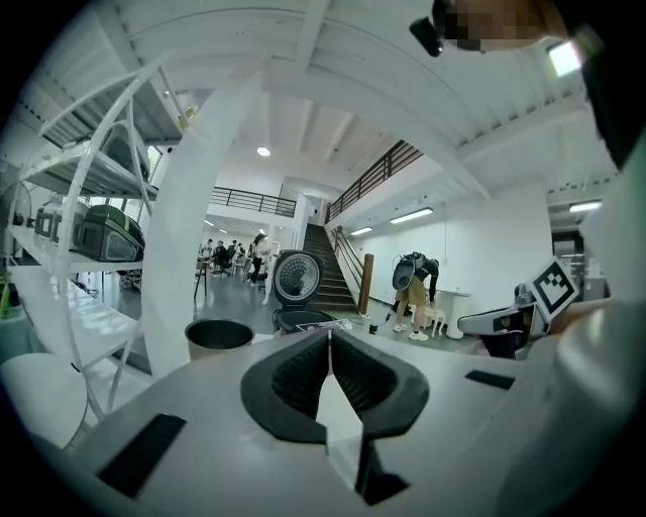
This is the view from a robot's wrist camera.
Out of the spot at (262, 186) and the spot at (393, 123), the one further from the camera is the spot at (262, 186).
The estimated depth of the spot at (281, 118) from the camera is 3.8 m.
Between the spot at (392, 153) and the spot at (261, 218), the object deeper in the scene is the spot at (261, 218).
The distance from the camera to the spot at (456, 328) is 1.8 m.
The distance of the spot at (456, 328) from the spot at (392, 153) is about 3.7 m.
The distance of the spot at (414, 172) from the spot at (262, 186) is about 5.6 m.
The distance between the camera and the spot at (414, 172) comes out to 2.1 m.
